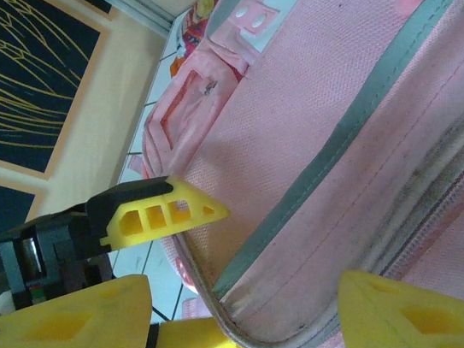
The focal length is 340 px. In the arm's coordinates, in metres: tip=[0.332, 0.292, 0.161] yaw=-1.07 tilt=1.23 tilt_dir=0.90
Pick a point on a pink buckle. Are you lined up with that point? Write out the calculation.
Pink buckle: pixel (250, 16)
Where the gripper would land if it went straight down: (357, 315)
Offset right in the image ≈ -0.040 m
Offset up in the image ≈ 0.232 m
Image right, in the arm's axes = (cos(yaw), sin(yaw)) = (cos(-1.07), sin(-1.07)) = (0.480, -0.877)
Image up, in the arm's axes = (-sin(yaw), cos(yaw)) = (0.877, 0.480)
Move = offset right × image right + offset up × image up = -0.040 × (0.480, -0.877) + 0.232 × (0.877, 0.480) = (0.184, 0.146) m
New position = tip + move = (0.332, 0.292) + (0.184, 0.146) = (0.516, 0.438) m
Length of the move = √(0.184² + 0.146²) = 0.235 m
Lined up (within 0.02 m)? 0.235 ≥ 0.02, so no
